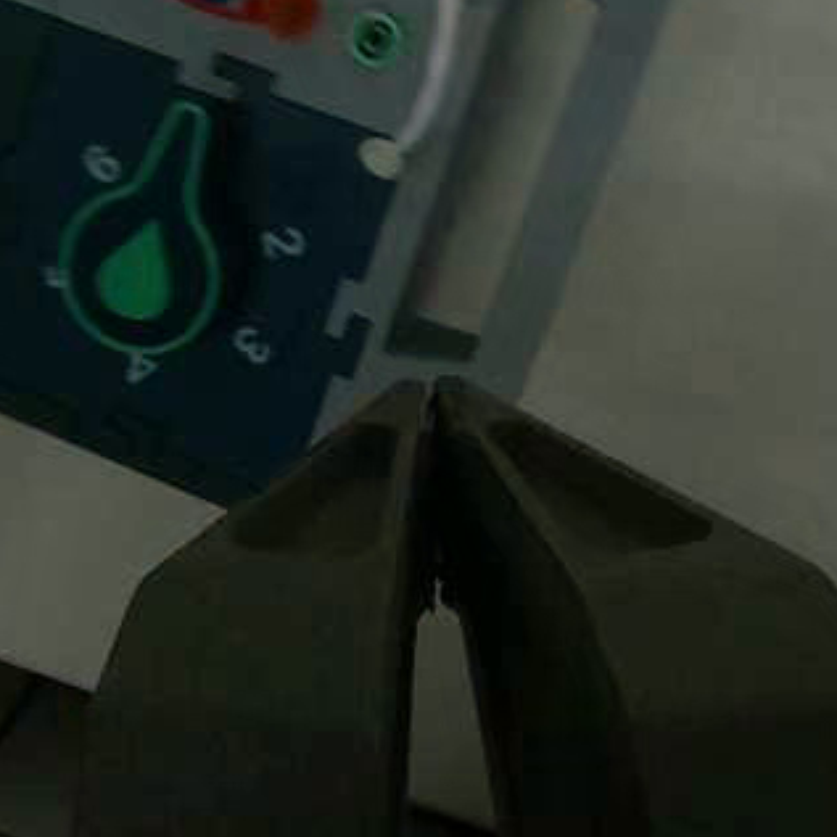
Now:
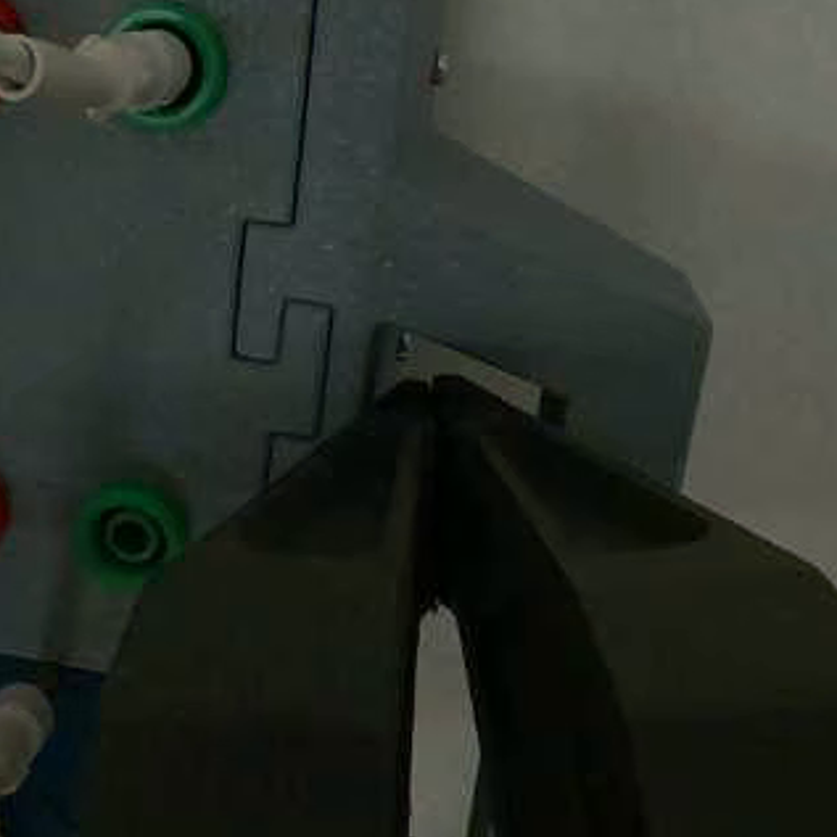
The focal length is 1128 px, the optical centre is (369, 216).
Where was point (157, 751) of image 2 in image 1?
on the gripper
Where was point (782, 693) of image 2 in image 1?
on the gripper
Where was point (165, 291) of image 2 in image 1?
out of view
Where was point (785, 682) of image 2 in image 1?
on the gripper
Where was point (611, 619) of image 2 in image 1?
on the gripper
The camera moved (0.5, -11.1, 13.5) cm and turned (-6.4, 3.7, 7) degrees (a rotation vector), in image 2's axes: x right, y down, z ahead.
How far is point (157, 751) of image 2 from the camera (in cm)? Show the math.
Match in image 1: it moves with the camera, so can't triangulate
Depth by eye ≈ 6.9 cm
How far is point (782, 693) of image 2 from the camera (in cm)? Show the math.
Match in image 1: it moves with the camera, so can't triangulate
Depth by eye ≈ 7.0 cm
